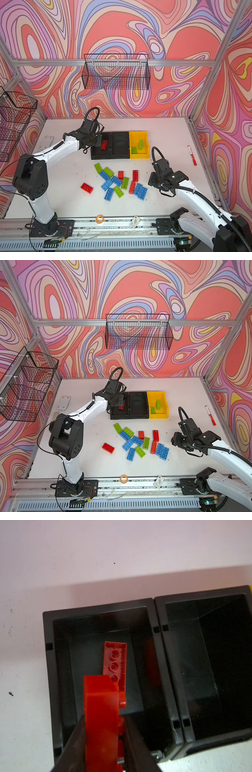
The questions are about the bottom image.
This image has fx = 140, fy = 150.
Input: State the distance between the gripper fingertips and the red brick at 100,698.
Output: approx. 1.2 in
